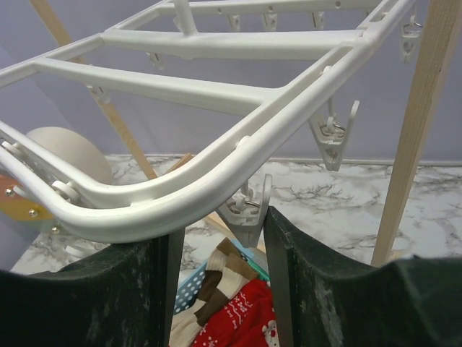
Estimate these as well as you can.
If pixel size alone were used to judge real size, would that method underestimate or overestimate the red sock @ (224, 324) relative to the wooden post @ (443, 23)? Return JSON.
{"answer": "underestimate"}

After a horizontal flip of this photo, the wooden post @ (443, 23) would be on which side of the gripper: left or right? Return JSON.
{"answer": "left"}

Which side of the frame, left or right, would you cut away to lose the wooden post @ (443, 23) while keeping the red sock @ (224, 324)? Return JSON.
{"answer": "right"}

After turning the picture upside down, would the red sock @ (224, 324) end up nearer the bottom edge than the wooden post @ (443, 23)? Return JSON.
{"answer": "no"}

